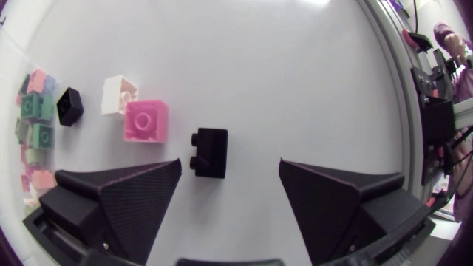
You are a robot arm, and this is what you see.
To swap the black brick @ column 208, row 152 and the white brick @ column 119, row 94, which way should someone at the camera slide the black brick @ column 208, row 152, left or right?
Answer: left
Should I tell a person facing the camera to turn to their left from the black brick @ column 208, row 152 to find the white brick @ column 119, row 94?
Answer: no
